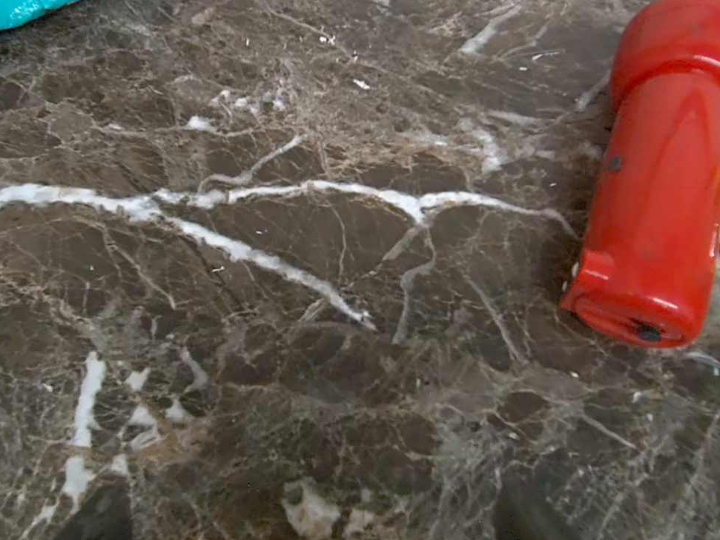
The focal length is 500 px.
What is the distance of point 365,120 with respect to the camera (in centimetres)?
20.1

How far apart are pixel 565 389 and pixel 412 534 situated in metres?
0.066

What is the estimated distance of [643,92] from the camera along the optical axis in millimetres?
186

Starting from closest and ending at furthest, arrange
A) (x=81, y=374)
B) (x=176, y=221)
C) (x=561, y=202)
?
(x=81, y=374) → (x=176, y=221) → (x=561, y=202)

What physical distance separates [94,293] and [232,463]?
0.227 ft

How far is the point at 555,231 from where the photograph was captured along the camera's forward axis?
0.194 metres

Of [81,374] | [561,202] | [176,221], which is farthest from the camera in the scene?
[561,202]

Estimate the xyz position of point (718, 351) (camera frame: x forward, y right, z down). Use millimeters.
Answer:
(186, 121, 25)

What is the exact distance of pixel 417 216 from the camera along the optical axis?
18.8 cm

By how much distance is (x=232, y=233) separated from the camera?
0.175 m

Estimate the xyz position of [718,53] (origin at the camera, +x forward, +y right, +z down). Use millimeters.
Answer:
(180, 122, -71)

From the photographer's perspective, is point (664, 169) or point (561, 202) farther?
point (561, 202)

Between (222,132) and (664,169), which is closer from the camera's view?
(664,169)

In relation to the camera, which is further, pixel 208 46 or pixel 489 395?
pixel 208 46

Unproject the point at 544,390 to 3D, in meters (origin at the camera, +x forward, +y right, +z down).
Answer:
(0.172, 0.058, 0.036)

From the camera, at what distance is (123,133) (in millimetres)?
182

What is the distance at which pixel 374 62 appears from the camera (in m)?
0.212

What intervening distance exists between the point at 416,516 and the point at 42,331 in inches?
5.01

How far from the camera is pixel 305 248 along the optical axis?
0.177 metres

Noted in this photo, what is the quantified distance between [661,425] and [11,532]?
0.197m

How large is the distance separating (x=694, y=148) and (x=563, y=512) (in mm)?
115

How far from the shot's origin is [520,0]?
0.238 metres

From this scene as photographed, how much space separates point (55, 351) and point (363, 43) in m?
0.166
